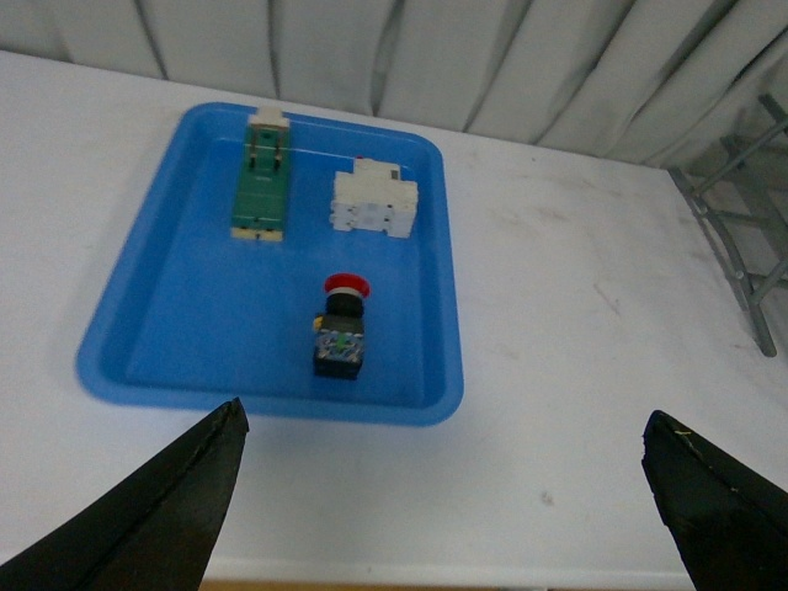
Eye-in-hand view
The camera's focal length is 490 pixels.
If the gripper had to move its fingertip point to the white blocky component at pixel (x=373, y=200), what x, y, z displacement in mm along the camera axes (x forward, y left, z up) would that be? 334, 27, 112
